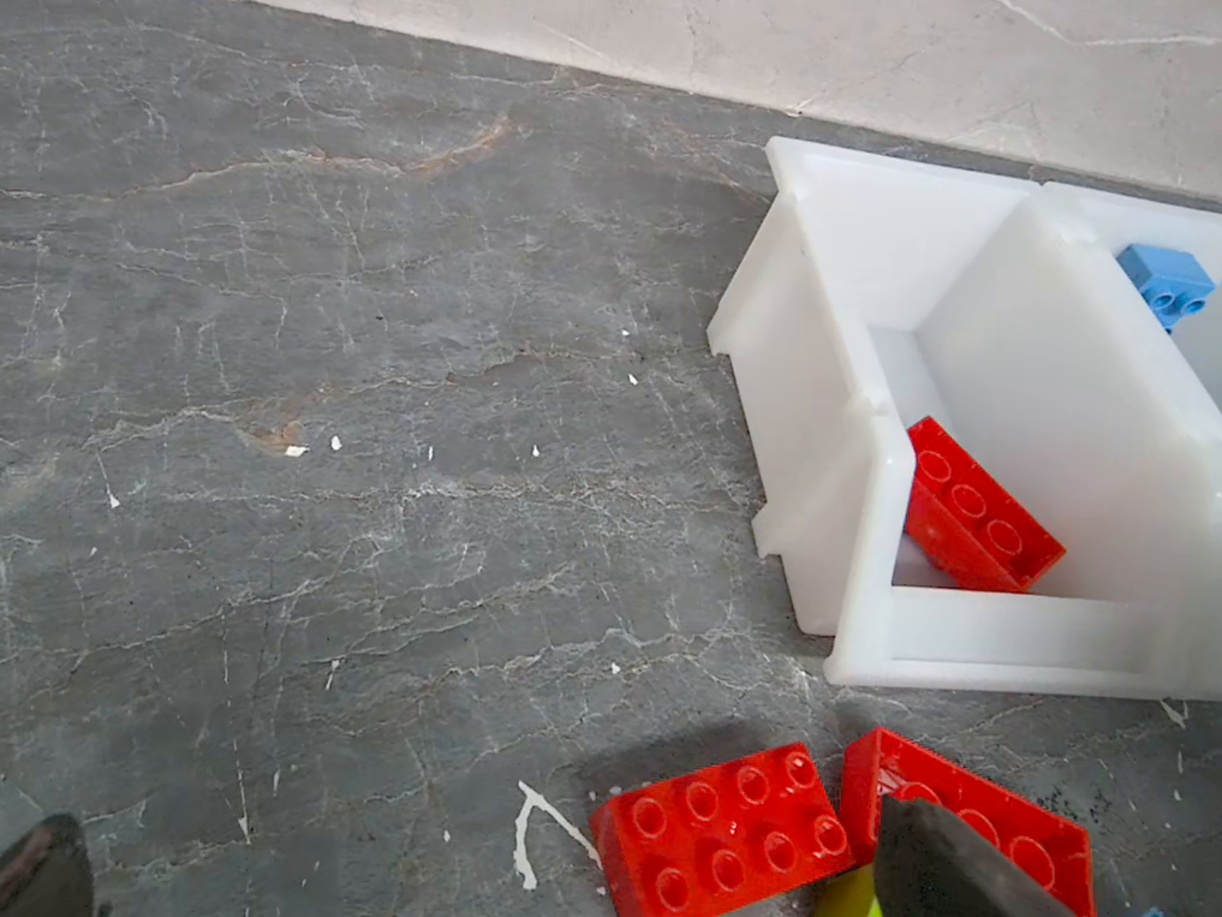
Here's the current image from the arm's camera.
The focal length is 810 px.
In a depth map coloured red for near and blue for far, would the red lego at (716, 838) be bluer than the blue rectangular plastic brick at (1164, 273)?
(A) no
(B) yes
(A) no
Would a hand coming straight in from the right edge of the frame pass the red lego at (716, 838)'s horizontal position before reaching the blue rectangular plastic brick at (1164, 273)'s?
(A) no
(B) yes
(A) no
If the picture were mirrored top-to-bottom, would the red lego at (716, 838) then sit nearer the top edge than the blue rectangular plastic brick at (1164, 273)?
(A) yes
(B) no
(A) yes
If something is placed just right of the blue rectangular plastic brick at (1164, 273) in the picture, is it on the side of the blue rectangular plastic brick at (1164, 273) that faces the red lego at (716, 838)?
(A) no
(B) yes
(A) no
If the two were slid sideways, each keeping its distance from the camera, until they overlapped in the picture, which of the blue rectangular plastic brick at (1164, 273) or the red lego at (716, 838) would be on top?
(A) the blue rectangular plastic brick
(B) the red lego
(B) the red lego
